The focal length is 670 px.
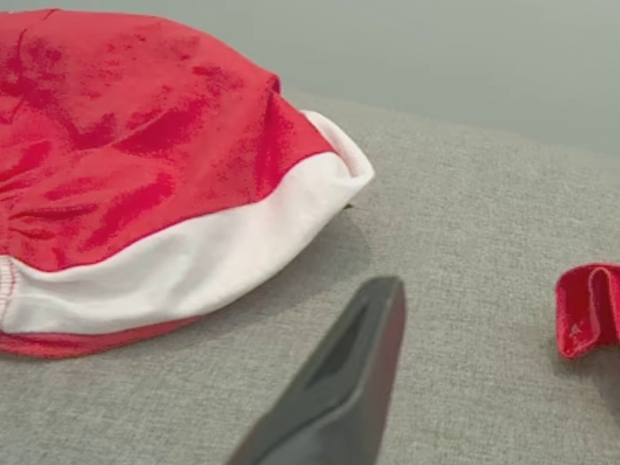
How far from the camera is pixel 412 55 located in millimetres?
705

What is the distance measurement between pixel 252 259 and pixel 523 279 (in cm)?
11.1

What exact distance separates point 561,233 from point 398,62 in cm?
44.6

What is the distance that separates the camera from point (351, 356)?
90 mm

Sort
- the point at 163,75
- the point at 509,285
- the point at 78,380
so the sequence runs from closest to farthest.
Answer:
the point at 78,380
the point at 509,285
the point at 163,75

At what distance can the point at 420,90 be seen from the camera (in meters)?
0.72

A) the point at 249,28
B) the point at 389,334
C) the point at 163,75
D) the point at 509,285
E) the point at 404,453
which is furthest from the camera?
the point at 249,28

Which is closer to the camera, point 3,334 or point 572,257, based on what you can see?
point 3,334

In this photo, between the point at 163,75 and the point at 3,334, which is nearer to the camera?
the point at 3,334

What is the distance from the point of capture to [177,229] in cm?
23.8

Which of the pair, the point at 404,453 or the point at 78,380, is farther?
the point at 78,380

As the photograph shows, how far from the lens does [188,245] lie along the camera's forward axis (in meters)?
0.24

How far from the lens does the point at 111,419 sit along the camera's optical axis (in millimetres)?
221

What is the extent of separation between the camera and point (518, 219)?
31.5 centimetres

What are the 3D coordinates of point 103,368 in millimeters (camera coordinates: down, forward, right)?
(44, 237, -63)

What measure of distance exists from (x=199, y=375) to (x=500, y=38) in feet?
1.80

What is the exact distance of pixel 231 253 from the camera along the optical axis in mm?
247

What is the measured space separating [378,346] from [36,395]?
6.55 inches

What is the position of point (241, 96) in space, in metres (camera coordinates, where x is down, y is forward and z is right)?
(-0.050, 0.267, -0.023)

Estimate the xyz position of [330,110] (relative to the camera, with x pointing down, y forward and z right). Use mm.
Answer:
(-74, 428, 14)

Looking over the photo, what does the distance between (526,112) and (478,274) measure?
476mm

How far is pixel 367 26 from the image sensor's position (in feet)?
2.31

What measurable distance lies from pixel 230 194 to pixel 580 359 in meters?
0.14
